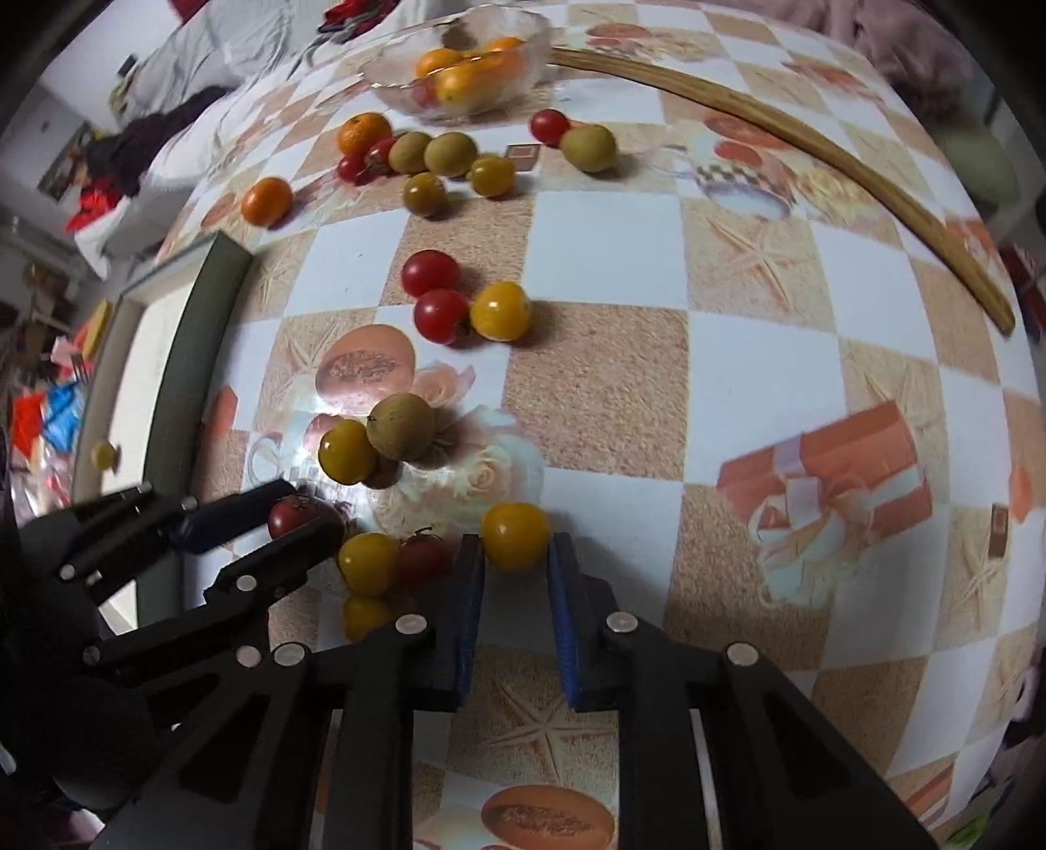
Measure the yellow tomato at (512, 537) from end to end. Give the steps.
True size ≈ 2.1 cm
Endpoints: (481, 537), (550, 537)
Size in pixels = 550 − 481 = 69 px
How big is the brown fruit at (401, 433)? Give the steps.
True size ≈ 2.3 cm
Endpoints: (401, 393), (401, 460)
Size in pixels = 460 − 393 = 67 px
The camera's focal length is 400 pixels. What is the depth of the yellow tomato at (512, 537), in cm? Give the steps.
Depth = focal length × true size ÷ size in pixels = 400 × 2.1 ÷ 69 = 12.2 cm
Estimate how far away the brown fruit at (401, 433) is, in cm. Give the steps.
Depth = focal length × true size ÷ size in pixels = 400 × 2.3 ÷ 67 = 13.7 cm
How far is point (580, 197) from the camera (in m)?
0.155
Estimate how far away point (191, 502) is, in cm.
11.9
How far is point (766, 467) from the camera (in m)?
0.116
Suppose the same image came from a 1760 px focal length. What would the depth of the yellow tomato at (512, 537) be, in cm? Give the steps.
Depth = focal length × true size ÷ size in pixels = 1760 × 2.1 ÷ 69 = 53.6 cm
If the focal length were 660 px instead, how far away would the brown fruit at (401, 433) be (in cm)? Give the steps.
Depth = focal length × true size ÷ size in pixels = 660 × 2.3 ÷ 67 = 22.7 cm
